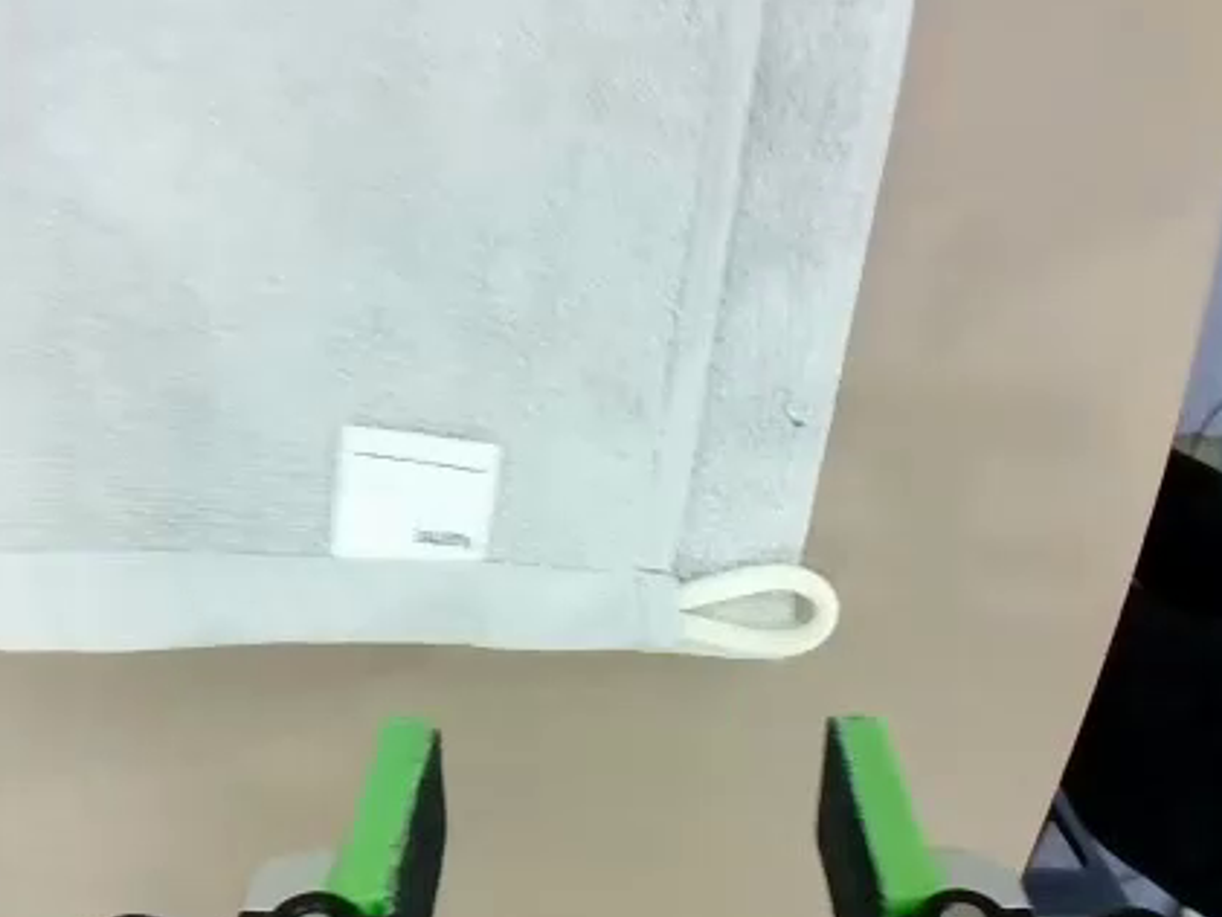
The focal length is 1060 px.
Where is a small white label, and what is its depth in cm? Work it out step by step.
Position in the image: (416, 494)
Endpoints: (338, 490), (491, 506)
Apparent size = √((491 − 338)² + (506 − 490)²) = 154 px
True size ≈ 3.2 cm
Distance = focal length × true size ÷ apparent size = 1060 × 3.2 ÷ 154 = 22.0 cm
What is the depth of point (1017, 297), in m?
0.224
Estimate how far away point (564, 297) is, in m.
0.209
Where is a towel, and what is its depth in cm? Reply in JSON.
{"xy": [402, 163], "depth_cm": 19.5}
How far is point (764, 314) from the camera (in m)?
0.216
